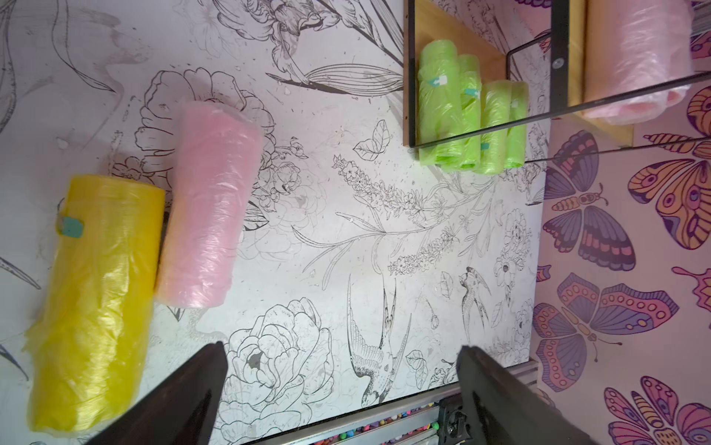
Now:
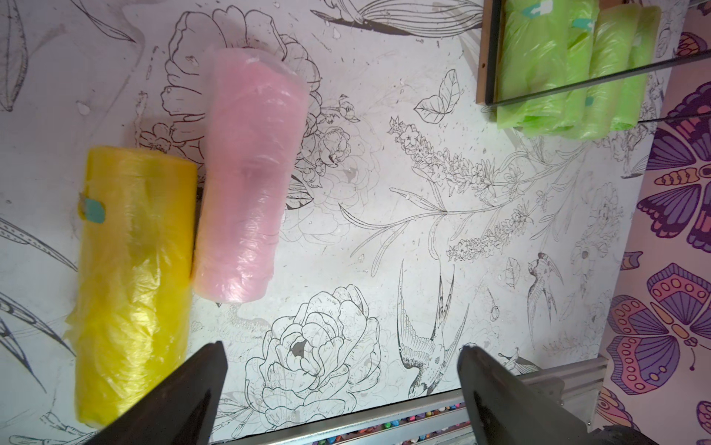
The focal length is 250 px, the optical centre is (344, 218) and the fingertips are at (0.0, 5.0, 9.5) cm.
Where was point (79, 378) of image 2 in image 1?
[37, 385]
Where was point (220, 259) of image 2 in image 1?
[183, 269]
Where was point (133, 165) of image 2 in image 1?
[110, 189]
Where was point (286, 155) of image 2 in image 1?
[244, 184]
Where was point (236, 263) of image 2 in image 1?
[198, 272]
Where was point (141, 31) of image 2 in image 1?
[121, 84]
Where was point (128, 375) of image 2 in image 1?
[91, 378]
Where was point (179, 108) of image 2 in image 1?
[150, 144]
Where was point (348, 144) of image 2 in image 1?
[298, 176]
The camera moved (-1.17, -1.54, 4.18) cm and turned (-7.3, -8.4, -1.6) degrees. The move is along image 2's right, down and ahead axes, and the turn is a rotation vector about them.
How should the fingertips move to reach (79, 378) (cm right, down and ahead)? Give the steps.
Same point in image 1: (37, 385)
Lens distortion: small
Without the rotation = (37, 385) rotated by (7.3, 8.4, 1.6) degrees = (127, 317)
Disparity in y = 317 − 378 = -61 px
Pixels from centre = 317 − 218 = 99 px
Depth = (focal length × move down − pixels from centre × move ahead) / disparity = (250 × (-1.54) − 99 × 4.18) / (-61) = (-385 − 413.82) / (-61) = -798.82 / (-61) = 13.1 cm
Right of the camera ≈ -13.9 cm
Down from the camera ≈ 7.9 cm
From the fingertips = (right, down, depth) − fingertips = (-13.9, 7.9, 13.1) − (0.0, 5.0, 9.5) = (-13.9, 2.9, 3.6) cm
If I closed now, would that point be between the fingertips? no
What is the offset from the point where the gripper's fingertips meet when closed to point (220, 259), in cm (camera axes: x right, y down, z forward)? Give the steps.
Same point in image 1: (183, 269)
Lens distortion: small
Without the rotation = (183, 269) rotated by (7.3, 8.4, 1.6) degrees = (232, 230)
Disparity in y = 230 − 259 = -29 px
Pixels from centre = 230 − 218 = 12 px
Depth = (focal length × move down − pixels from centre × move ahead) / disparity = (250 × (-1.54) − 12 × 4.18) / (-29) = (-385 − 50.16) / (-29) = -435.16 / (-29) = 15.0 cm
Right of the camera ≈ -7.4 cm
Down from the camera ≈ 2.3 cm
From the fingertips = (right, down, depth) − fingertips = (-7.4, 2.3, 15.0) − (0.0, 5.0, 9.5) = (-7.4, -2.7, 5.5) cm
If I closed now, would that point be between the fingertips? no
